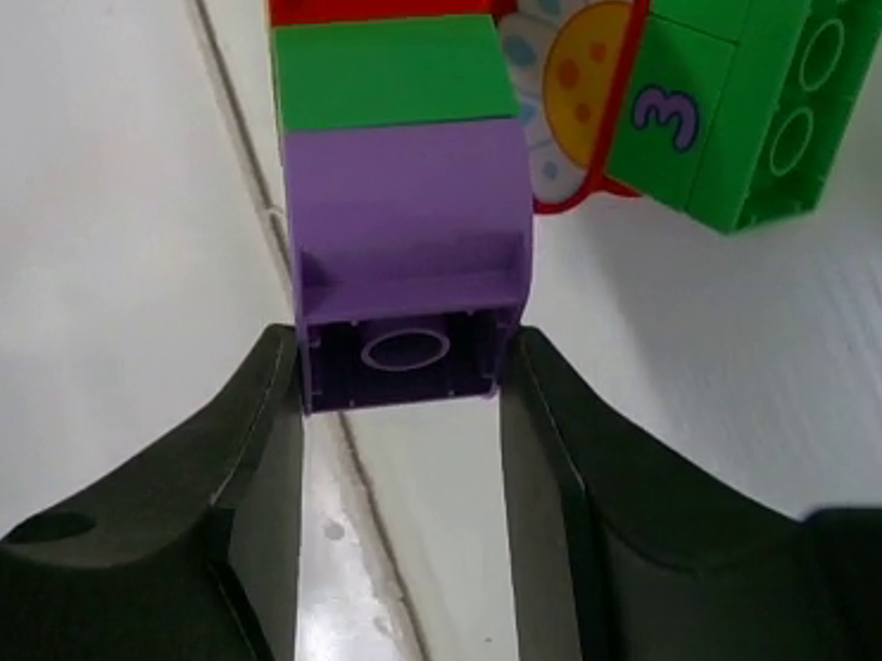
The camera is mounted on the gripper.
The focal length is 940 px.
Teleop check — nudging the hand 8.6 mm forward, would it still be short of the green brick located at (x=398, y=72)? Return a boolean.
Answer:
true
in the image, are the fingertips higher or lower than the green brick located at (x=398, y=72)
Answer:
lower
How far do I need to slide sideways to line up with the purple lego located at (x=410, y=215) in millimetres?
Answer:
right 1
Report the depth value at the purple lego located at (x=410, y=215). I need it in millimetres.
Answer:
123
